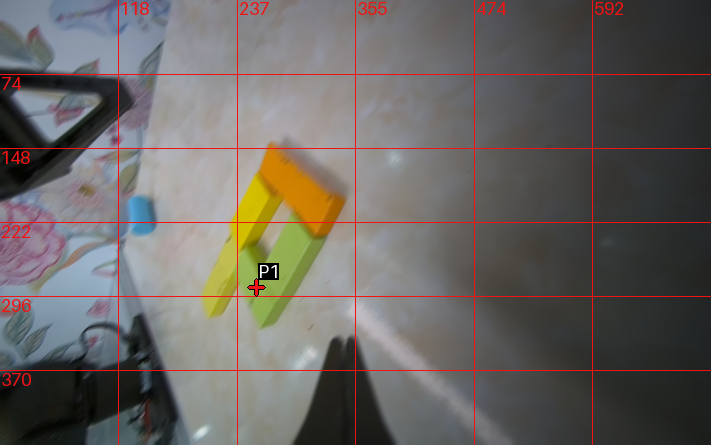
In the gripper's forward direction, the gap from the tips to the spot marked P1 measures 9.6 cm.
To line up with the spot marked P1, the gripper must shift left.
